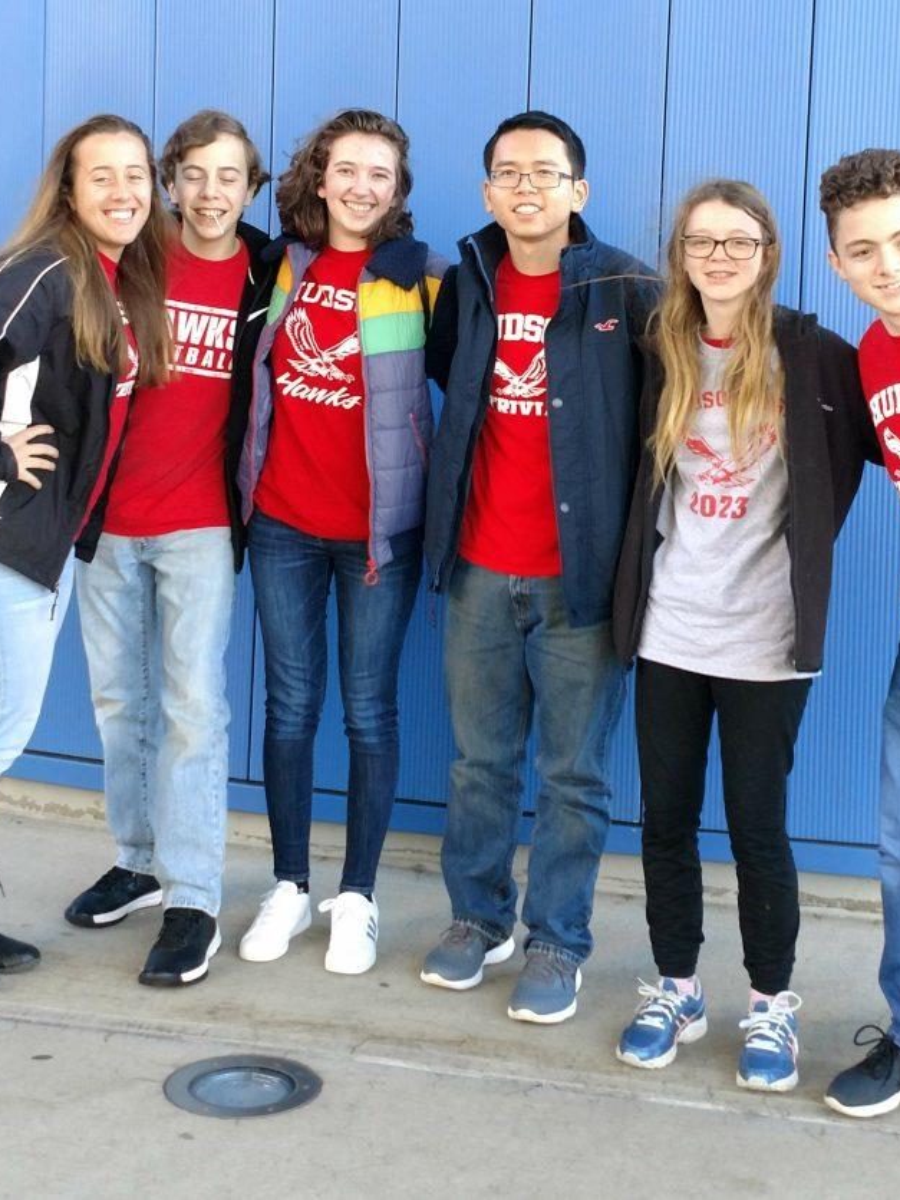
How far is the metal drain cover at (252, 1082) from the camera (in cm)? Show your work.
Opposite edges: (163, 1086), (322, 1086)
Actual size ≈ 30.2 cm
Apparent size = 322 - 163 = 159 px
Focal length ≈ 1500 px
Distance = focal length × actual size / apparent size = 1500 × 30.2 / 159 = 284.9 cm
